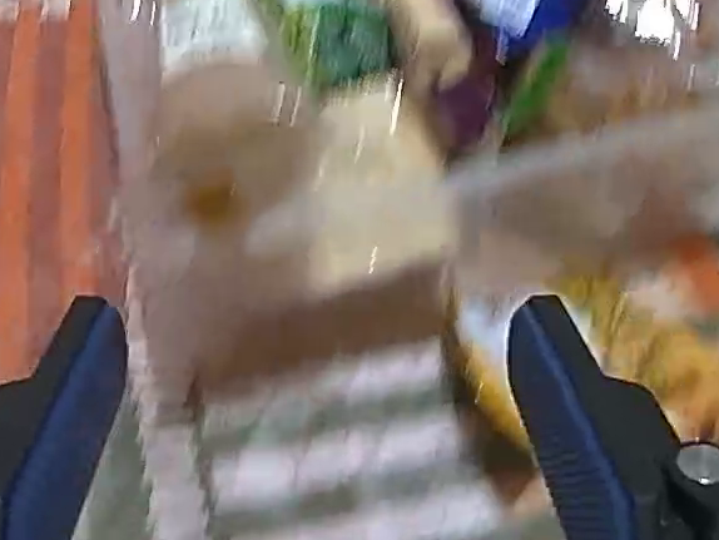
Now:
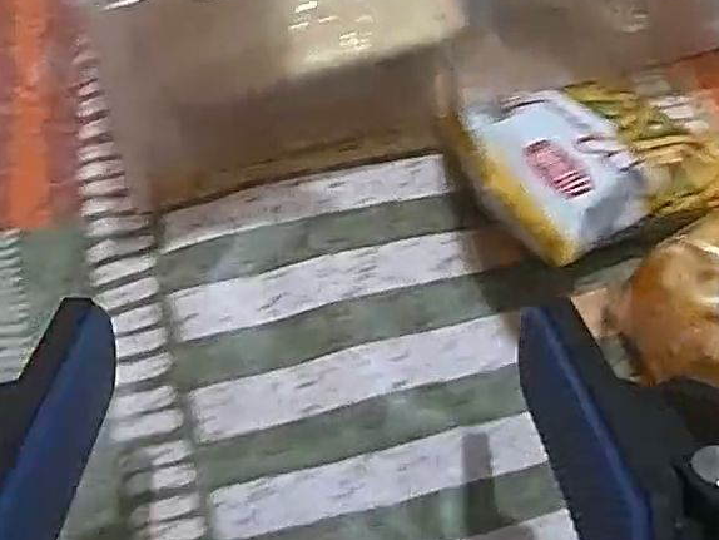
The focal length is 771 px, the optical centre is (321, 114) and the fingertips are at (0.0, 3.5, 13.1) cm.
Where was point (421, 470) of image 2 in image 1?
out of view
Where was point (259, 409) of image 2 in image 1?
out of view
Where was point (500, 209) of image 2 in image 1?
[488, 405]
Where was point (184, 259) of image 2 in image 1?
[221, 438]
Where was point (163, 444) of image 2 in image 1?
out of view
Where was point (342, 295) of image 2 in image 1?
[353, 468]
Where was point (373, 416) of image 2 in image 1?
out of view
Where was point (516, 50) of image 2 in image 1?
[510, 248]
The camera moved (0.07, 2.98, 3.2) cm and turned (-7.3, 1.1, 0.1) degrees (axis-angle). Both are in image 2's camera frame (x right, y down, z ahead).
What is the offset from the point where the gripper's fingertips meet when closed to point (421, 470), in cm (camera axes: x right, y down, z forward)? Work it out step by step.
In image 1: out of view, so can't triangulate
Depth ~ 15.1 cm
Right of the camera ~ 2.1 cm
Down from the camera ~ 7.6 cm
Offset = (right, down, depth) - fingertips = (2.1, 7.6, 15.1) - (0.0, 3.5, 13.1) = (2.1, 4.1, 2.0) cm
Between the fingers? no
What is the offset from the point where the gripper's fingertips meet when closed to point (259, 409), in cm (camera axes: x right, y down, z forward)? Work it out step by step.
In image 1: out of view, so can't triangulate
Depth ~ 16.3 cm
Right of the camera ~ -1.4 cm
Down from the camera ~ 6.6 cm
Offset = (right, down, depth) - fingertips = (-1.4, 6.6, 16.3) - (0.0, 3.5, 13.1) = (-1.4, 3.1, 3.2) cm
Between the fingers? no
